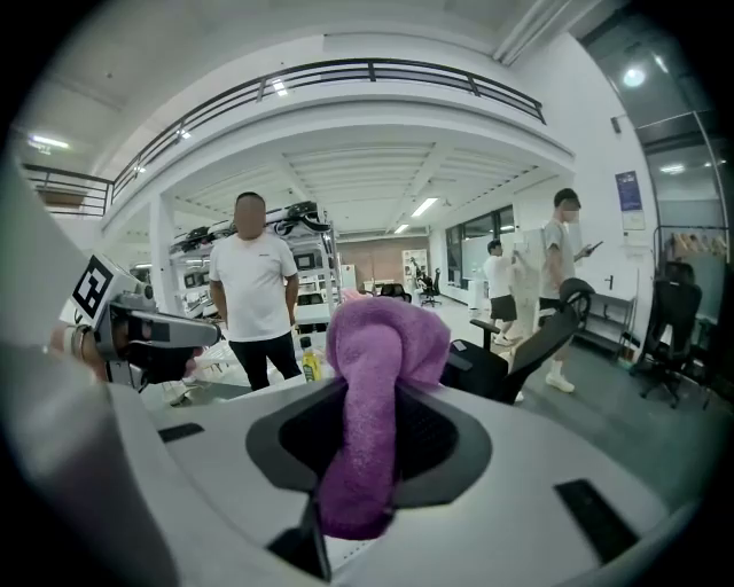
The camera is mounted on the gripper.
- Along the viewing direction, how far away is the cloth located at (379, 345)? Tell me briefly.
- That's 0.10 meters.
- Along the viewing direction, how far away is the spot at (317, 228)? Tell me briefly.
- That's 1.31 meters.
- Along the viewing direction, how far away is the spot at (393, 196)? Tell me briefly.
- That's 3.42 meters.
- Along the viewing direction, how far away is the spot at (268, 249)? Tell me briefly.
- That's 0.95 meters.
- Along the viewing direction, how far away is the spot at (397, 250)? Tell me briefly.
- That's 5.72 meters.
- Along the viewing direction, how far away is the spot at (399, 208)? Tell me briefly.
- That's 4.04 meters.
- In three-dimensional space, how far apart are the spot at (397, 250) and the cloth located at (379, 345)? Tell me briefly.
- 5.89 meters or so.
